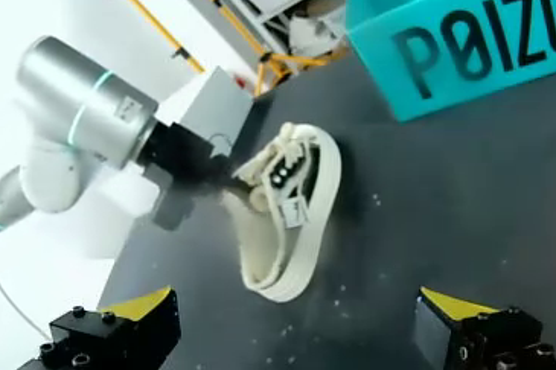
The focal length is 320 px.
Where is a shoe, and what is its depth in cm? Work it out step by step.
Pixel: (291, 178)
Edge pixels: (225, 193), (326, 223)
Size in the image = sqrt((326 - 225)^2 + (223 - 193)^2) = 105 px
True size: about 13.3 cm
Depth = focal length * true size / size in the image = 320 * 13.3 / 105 = 40.5 cm
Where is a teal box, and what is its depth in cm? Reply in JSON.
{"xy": [501, 3], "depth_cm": 26.3}
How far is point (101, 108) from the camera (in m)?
0.29
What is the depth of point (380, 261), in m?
0.33
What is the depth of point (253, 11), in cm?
230.5
